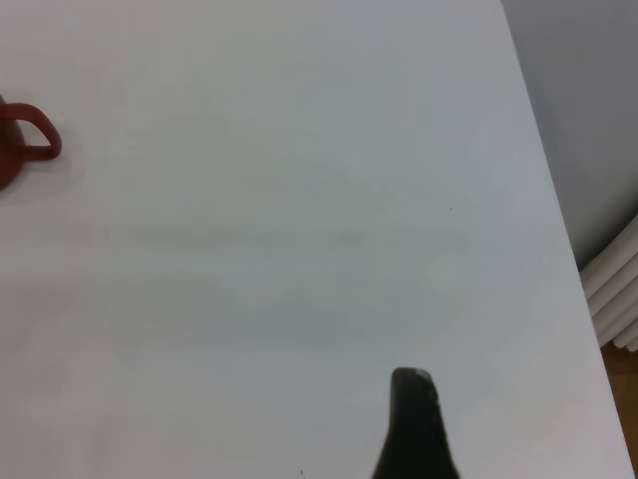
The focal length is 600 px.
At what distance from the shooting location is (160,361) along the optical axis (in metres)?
0.47

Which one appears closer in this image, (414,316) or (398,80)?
(414,316)

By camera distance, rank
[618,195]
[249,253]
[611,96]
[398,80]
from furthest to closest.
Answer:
1. [618,195]
2. [611,96]
3. [398,80]
4. [249,253]

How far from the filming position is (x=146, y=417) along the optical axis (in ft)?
1.48

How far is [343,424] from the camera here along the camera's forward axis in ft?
1.52

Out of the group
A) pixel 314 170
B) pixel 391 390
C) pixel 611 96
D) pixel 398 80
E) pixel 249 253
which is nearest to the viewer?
pixel 391 390

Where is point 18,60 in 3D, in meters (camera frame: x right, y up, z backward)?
(-0.299, 0.187, -0.620)

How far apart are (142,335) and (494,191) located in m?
0.35

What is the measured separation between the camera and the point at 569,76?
0.94 meters

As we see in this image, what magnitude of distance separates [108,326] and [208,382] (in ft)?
0.31

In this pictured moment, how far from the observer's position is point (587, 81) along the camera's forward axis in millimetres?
948

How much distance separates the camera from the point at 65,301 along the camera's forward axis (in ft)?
1.62

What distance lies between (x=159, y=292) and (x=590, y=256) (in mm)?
1232

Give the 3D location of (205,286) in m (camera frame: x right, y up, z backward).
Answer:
(-0.091, -0.036, -0.511)

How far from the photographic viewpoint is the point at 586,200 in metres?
1.25

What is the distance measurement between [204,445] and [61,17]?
48.5 cm

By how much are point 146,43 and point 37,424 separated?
1.325ft

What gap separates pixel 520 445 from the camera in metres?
0.47

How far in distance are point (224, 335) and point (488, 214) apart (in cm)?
27.4

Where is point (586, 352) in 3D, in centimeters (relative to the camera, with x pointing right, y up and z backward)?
(22.9, -9.1, -51.3)

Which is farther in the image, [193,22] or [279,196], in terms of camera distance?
[193,22]

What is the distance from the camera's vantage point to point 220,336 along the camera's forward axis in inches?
19.28

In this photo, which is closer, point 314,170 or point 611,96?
point 314,170
